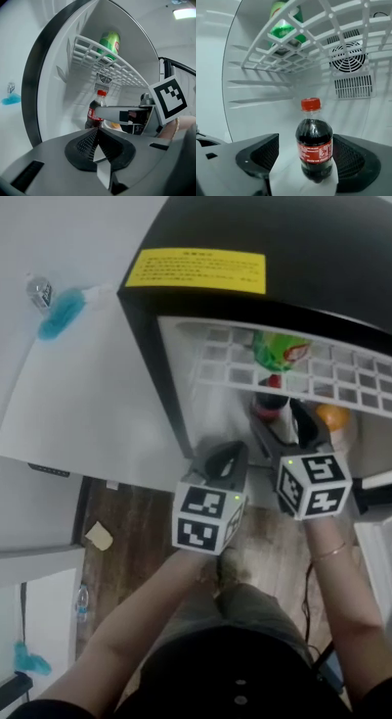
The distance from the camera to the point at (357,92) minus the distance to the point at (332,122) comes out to -1.9 inches.
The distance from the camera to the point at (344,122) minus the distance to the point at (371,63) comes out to 2.3 inches.
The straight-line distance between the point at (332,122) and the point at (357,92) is 4.0 inches.
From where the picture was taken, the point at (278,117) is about 8.3 inches away.
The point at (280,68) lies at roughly 7.6 inches from the camera.
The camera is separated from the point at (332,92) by 7.3 inches.
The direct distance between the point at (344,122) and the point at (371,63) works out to 6.1 inches.
